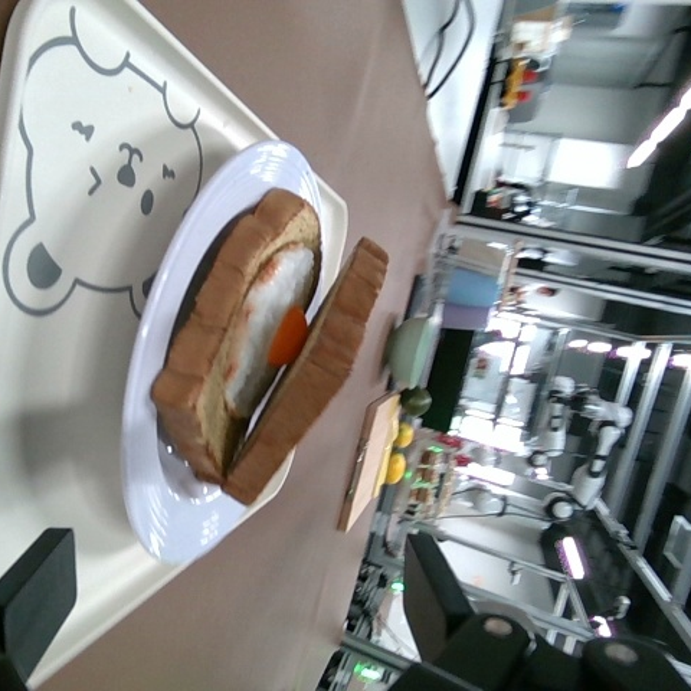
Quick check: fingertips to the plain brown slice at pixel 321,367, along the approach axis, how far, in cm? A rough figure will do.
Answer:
I'd say 8 cm.
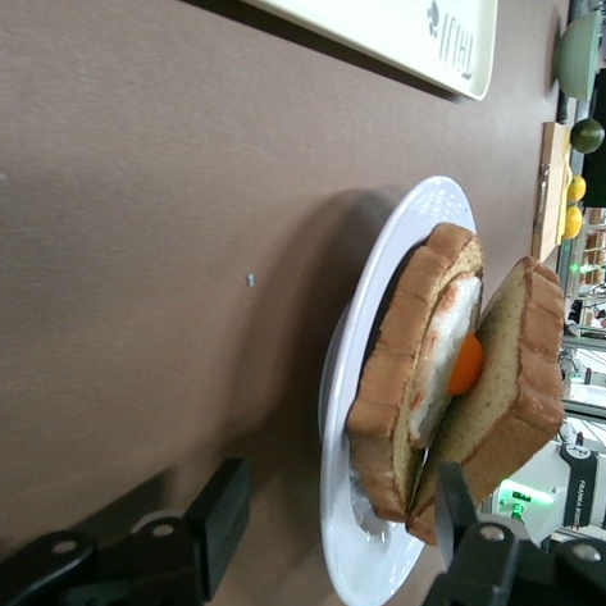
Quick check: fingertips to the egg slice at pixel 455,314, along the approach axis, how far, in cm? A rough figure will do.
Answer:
I'd say 7 cm.
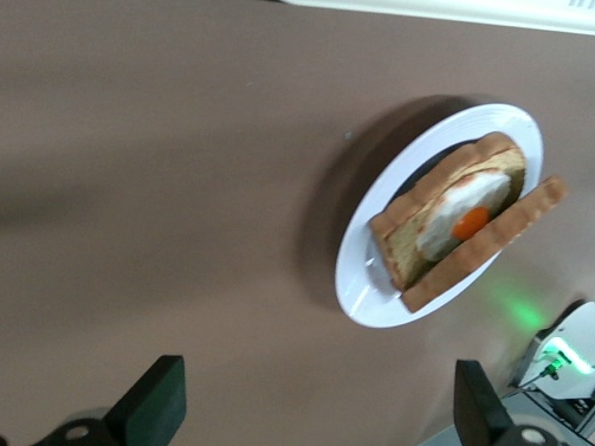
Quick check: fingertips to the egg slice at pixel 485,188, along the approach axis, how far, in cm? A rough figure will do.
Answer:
I'd say 19 cm.
